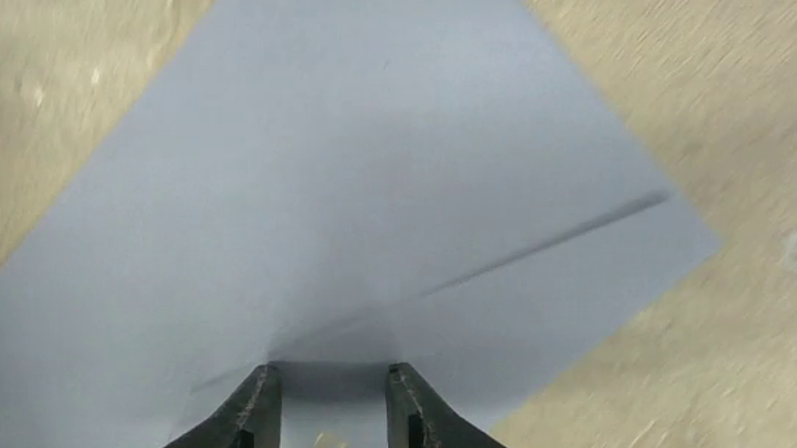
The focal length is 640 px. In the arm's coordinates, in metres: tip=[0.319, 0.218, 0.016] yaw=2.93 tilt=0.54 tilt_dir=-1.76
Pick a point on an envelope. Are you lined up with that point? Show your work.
Envelope: at (369, 196)
Where the gripper would land: (333, 406)
Error right in the image ~ 0.007 m
Error up in the image ~ 0.052 m
Image right, in the arm's axes = (cos(yaw), sin(yaw)) = (cos(2.93), sin(2.93)) = (-0.978, 0.210)
Image up, in the arm's axes = (-sin(yaw), cos(yaw)) = (-0.210, -0.978)
Move = error right * image right + error up * image up = 0.007 * (-0.978, 0.210) + 0.052 * (-0.210, -0.978) = (-0.018, -0.049) m
New position = tip + move = (0.319, 0.218) + (-0.018, -0.049) = (0.301, 0.169) m
Distance to move = sqrt((-0.018)**2 + (-0.049)**2) = 0.052 m
Lined up (within 0.02 m)? 0.052 >= 0.02, so no
